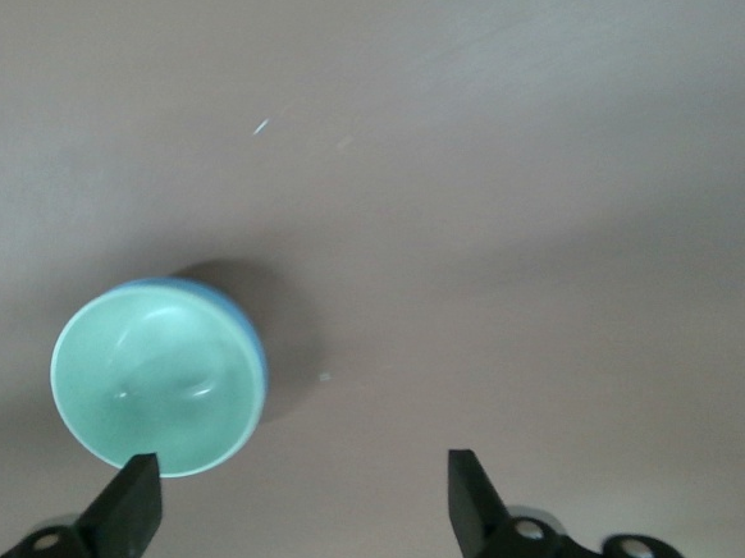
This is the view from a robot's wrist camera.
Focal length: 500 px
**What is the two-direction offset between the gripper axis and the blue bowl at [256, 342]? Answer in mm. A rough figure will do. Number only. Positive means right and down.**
-38, -6

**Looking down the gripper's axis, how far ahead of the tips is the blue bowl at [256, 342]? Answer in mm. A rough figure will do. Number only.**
143

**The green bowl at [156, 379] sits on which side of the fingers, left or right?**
left

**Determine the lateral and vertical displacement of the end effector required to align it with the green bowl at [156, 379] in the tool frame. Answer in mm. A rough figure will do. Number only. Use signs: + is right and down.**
-111, 27

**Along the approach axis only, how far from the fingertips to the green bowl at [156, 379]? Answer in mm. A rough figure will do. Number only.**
171

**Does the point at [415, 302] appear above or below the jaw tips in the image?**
above

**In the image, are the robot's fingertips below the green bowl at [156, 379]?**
yes

